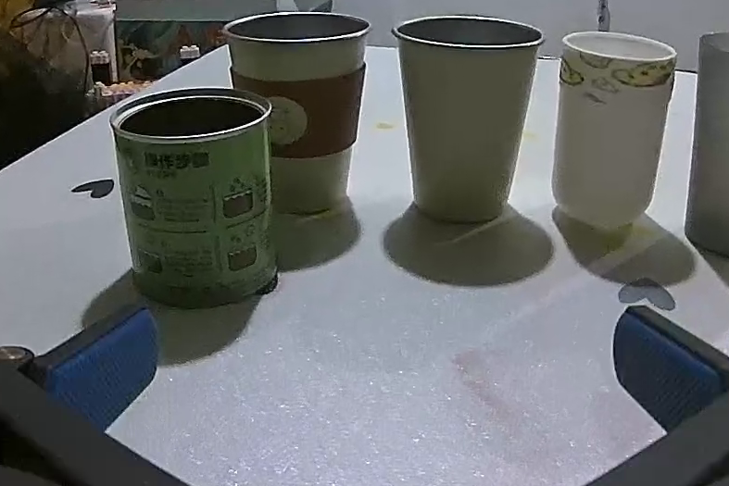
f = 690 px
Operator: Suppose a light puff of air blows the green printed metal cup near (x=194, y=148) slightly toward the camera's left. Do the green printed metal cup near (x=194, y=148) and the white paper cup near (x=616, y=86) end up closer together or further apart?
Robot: Further apart.
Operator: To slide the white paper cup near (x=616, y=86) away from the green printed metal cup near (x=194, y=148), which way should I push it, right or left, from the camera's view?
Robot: Right.
